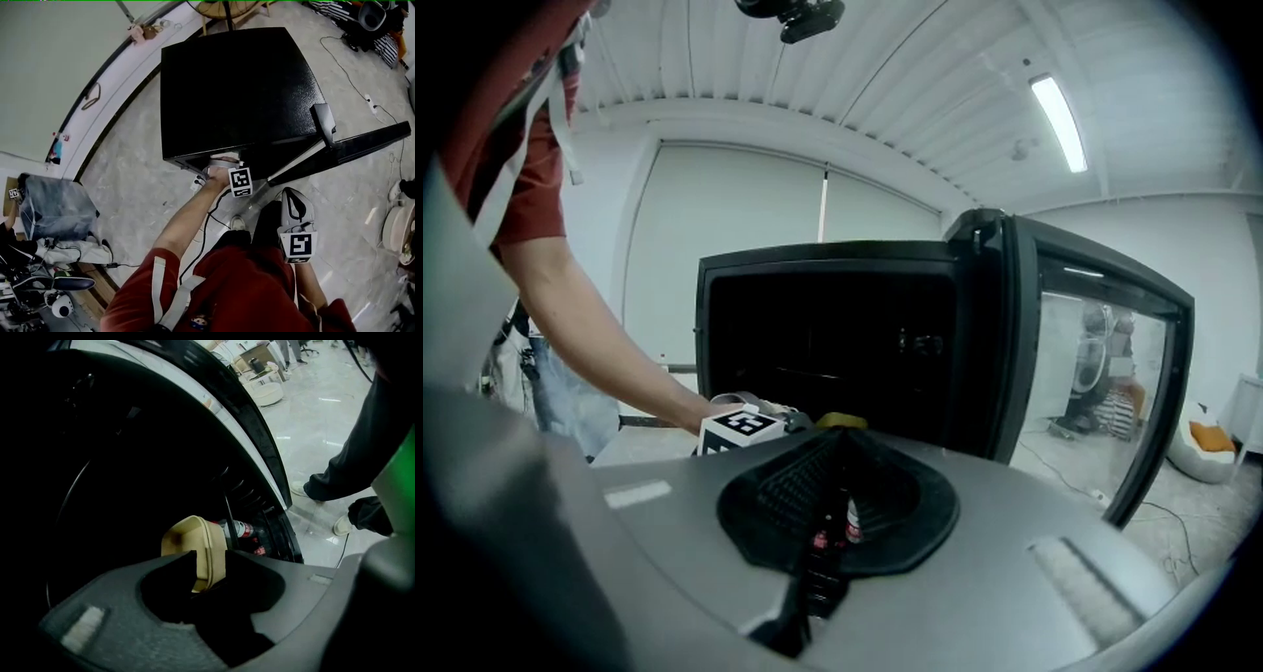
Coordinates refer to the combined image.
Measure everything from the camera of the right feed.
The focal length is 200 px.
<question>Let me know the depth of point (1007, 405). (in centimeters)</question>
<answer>10.3 centimeters.</answer>
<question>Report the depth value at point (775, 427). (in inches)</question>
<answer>7.0 inches.</answer>
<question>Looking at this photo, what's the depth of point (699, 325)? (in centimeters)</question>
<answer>25.4 centimeters.</answer>
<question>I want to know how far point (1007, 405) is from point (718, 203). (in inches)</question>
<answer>84.4 inches.</answer>
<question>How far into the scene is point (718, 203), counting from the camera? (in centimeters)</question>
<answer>138.9 centimeters.</answer>
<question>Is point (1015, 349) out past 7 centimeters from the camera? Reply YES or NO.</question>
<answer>YES.</answer>
